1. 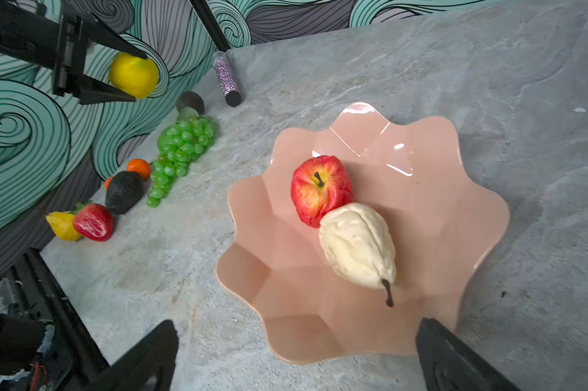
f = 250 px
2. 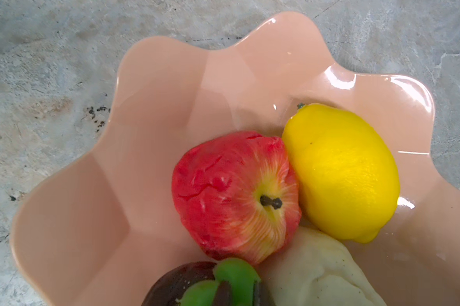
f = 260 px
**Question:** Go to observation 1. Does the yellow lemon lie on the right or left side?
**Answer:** left

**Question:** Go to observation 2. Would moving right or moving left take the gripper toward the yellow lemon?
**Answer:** right

